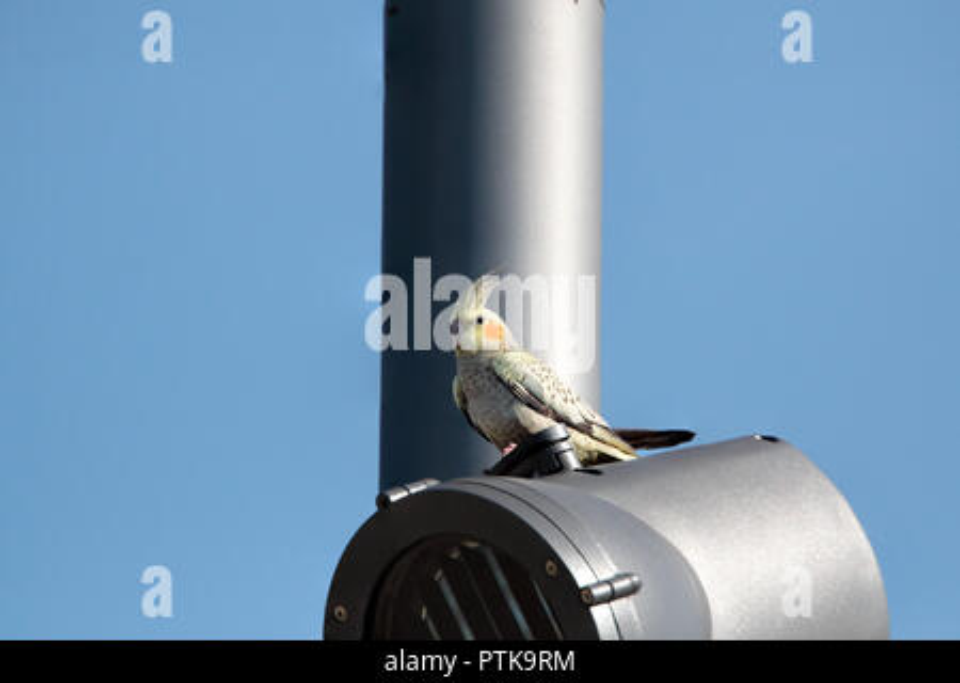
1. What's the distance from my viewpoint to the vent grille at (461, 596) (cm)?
108.4 cm
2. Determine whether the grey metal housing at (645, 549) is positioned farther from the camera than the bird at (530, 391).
no
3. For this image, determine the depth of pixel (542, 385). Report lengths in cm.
155.3 cm
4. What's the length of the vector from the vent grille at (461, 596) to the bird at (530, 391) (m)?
0.480 m
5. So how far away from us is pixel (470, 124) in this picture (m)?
1.571 m
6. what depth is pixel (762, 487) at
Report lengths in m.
1.169 m
